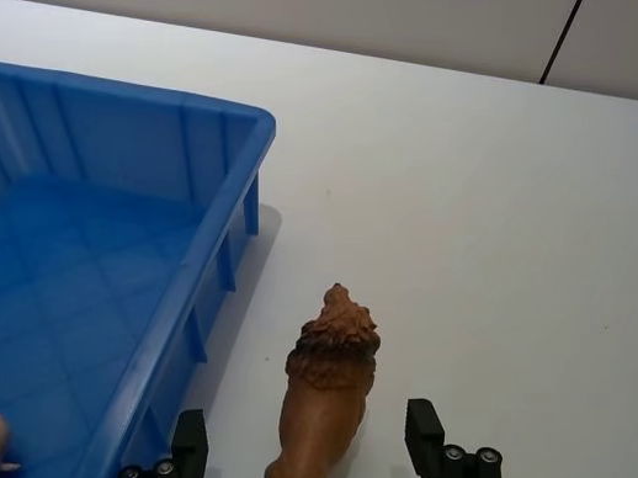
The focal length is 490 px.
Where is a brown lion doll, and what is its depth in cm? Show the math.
Pixel: (325, 407)
Opposite edges: (285, 396), (363, 415)
Apparent span = √((363 − 285)² + (415 − 396)²) = 80 px
True span ≈ 3.0 cm
Depth = focal length × true span / apparent span = 490 × 3.0 / 80 = 18.4 cm
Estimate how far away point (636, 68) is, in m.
0.418
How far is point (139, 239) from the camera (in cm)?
28.9
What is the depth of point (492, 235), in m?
0.315
